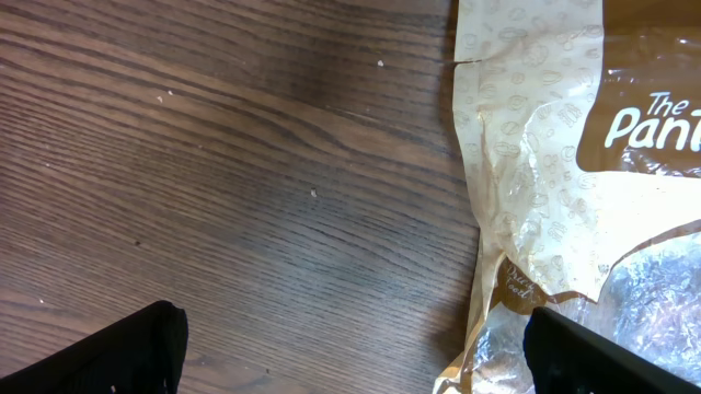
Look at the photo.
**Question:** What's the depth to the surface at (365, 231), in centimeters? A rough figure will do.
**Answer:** Roughly 17 cm.

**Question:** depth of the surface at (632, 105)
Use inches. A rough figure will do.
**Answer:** That's 4 in.

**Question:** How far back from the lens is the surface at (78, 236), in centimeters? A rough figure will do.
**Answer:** It's 19 cm away.

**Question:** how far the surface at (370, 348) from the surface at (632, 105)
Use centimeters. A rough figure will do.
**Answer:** Around 16 cm.

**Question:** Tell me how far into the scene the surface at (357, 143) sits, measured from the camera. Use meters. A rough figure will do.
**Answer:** About 0.15 m from the camera.

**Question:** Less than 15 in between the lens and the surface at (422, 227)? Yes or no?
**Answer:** Yes.

